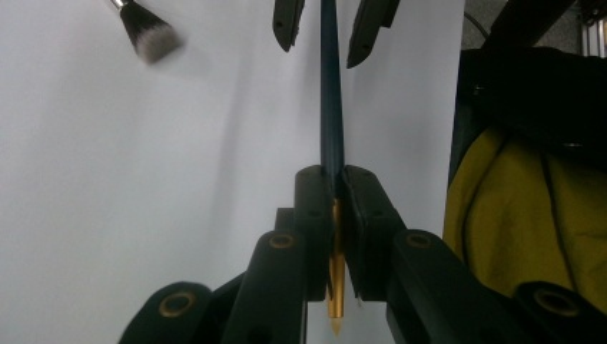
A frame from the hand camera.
[request] From where this photo was taken, how far away is the spot at pixel column 22, row 146?
A. 33.9 cm
B. 16.3 cm
C. 70.6 cm
[reply] B
[request] Looking at this photo, is the spot at pixel column 88, row 224 farther from the camera than the spot at pixel column 392, row 122?
A. No
B. Yes
[reply] A
[request] Verify: the spot at pixel column 455, row 201 has smaller depth from the camera than the spot at pixel column 43, row 19.
A. Yes
B. No
[reply] B
[request] please estimate depth for the spot at pixel column 574, row 178
A. 22.3 cm
B. 7.7 cm
C. 13.1 cm
D. 4.5 cm
[reply] A
[request] what depth is the spot at pixel column 315, row 311 at
A. 16.1 cm
B. 8.6 cm
[reply] A
[request] Give the 3D distance separating the spot at pixel column 392, row 122 and the spot at pixel column 22, row 146.
A. 20.7 cm
B. 40.3 cm
[reply] A
[request] How much is the distance from the spot at pixel column 43, row 19 to the spot at pixel column 315, row 311?
A. 122.0 cm
B. 39.9 cm
C. 69.7 cm
D. 22.8 cm
[reply] D
